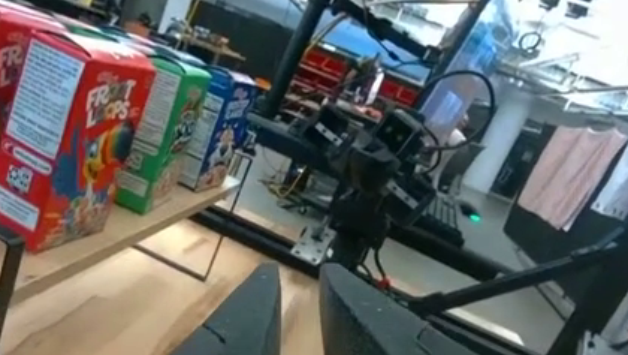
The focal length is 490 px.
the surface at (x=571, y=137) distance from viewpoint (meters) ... 5.73
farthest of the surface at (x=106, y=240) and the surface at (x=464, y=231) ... surface at (x=464, y=231)
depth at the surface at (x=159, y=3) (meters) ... 4.86
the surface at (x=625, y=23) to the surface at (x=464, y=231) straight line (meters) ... 4.34
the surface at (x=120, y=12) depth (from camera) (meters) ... 4.58
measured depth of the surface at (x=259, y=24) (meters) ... 5.01
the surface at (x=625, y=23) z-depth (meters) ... 4.64
